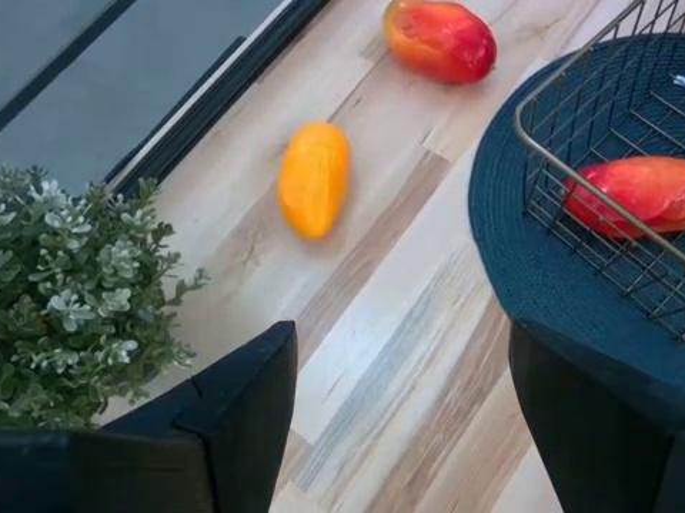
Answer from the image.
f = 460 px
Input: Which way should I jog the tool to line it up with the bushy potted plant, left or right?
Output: Left.
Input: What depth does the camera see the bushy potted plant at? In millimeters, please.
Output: 225 mm.
